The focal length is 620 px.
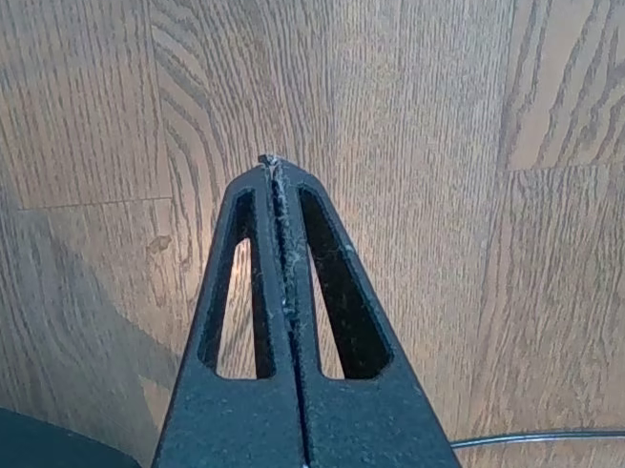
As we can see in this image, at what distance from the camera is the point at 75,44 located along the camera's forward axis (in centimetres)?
40.5

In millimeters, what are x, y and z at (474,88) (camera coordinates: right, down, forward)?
(113, -104, 455)

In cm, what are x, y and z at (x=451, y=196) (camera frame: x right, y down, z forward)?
(10.4, -2.9, 49.1)

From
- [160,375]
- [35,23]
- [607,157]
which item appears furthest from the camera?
[160,375]

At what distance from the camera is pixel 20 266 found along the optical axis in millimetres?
474

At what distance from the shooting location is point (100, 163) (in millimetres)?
446

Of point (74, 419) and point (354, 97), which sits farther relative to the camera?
point (74, 419)

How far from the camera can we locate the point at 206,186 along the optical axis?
46.3 cm

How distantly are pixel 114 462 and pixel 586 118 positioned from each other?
1.518 ft

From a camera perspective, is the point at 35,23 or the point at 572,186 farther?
the point at 572,186

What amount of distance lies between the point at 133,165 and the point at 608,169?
36.0 cm

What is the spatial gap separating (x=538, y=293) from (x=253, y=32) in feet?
1.04

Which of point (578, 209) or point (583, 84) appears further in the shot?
point (578, 209)

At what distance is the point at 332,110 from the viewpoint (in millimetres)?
449

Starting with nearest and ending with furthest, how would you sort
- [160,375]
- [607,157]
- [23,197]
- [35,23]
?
[35,23]
[23,197]
[607,157]
[160,375]

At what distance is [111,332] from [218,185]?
165 mm

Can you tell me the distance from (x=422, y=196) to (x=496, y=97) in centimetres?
8.9

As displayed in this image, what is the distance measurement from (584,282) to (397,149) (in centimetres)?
20.1

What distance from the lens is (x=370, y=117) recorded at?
45.6 centimetres

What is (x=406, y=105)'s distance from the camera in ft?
1.49

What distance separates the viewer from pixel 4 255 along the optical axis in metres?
0.47

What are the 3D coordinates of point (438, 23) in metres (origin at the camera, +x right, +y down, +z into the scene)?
(0.084, -0.145, 0.432)

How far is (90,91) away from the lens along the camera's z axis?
1.381 ft
